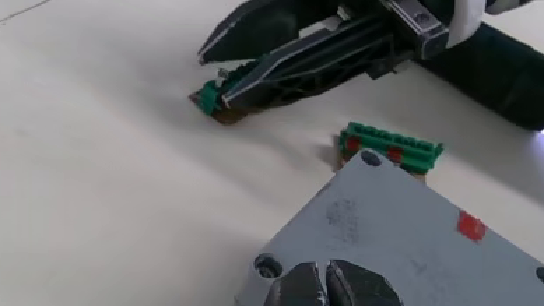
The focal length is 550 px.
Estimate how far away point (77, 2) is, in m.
0.298
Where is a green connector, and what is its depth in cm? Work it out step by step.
Location: (414, 154)
Endpoints: (338, 138), (433, 161)
Size in the image = √((433 - 338)² + (161 - 138)²) = 98 px
Real size ≈ 4.7 cm
Distance = focal length · real size / size in the image = 550 · 4.7 / 98 = 26.4 cm
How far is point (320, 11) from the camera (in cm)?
26.3
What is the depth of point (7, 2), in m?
0.283
